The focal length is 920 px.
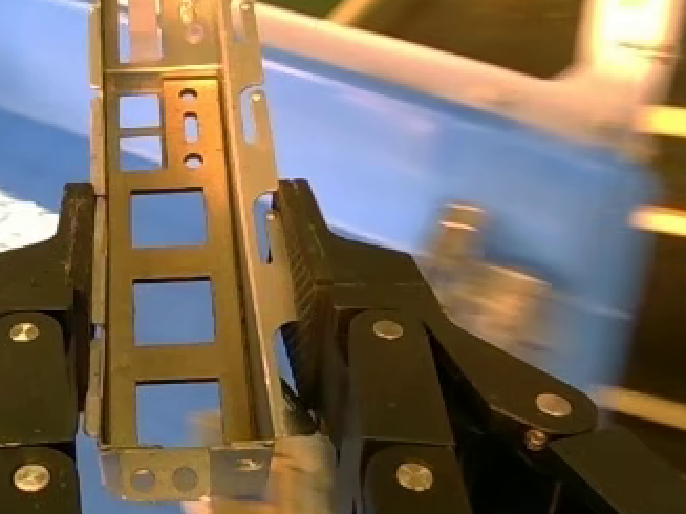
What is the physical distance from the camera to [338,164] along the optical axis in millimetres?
408

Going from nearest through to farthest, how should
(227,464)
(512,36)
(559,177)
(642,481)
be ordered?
(642,481) → (227,464) → (559,177) → (512,36)

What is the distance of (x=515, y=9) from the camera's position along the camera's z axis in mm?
1421

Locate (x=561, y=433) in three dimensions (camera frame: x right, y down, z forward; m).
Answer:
(0.023, 0.019, 0.110)

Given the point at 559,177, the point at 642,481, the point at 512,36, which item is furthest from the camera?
the point at 512,36

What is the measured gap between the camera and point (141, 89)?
173 millimetres

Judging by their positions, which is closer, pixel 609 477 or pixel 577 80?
pixel 609 477

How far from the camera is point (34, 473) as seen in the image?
9.0 centimetres

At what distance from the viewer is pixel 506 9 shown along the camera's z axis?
1.422 meters

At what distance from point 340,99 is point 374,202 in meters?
0.048

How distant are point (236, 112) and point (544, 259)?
22.5cm

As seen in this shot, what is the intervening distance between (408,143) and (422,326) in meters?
0.271

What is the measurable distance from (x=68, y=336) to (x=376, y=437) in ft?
0.146

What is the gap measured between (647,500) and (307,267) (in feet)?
0.186

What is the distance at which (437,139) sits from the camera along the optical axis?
0.385 metres

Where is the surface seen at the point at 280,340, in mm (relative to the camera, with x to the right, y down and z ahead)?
(-10, 13, 146)

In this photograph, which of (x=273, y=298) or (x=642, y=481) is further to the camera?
(x=273, y=298)

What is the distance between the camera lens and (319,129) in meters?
0.404

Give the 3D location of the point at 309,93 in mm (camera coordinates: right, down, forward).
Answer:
(-15, -71, 397)

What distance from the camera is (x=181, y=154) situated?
16.9cm

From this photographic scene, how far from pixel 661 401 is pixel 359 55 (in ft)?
2.817

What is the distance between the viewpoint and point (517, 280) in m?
0.363

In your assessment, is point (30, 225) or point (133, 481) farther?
point (30, 225)
